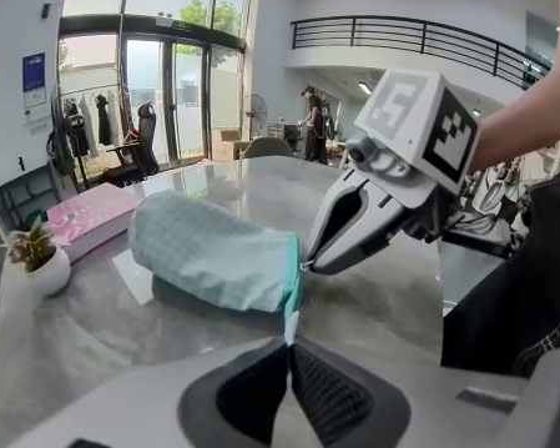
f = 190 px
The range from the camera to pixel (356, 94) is 478.4 centimeters.
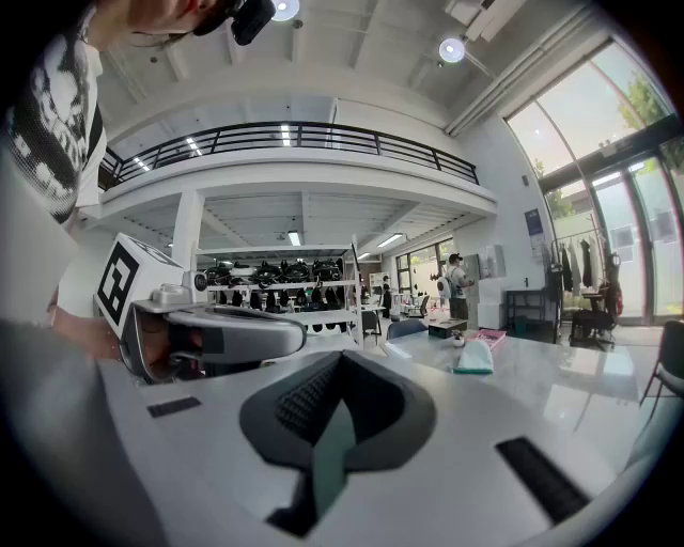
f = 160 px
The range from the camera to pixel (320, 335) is 223.6 centimeters.
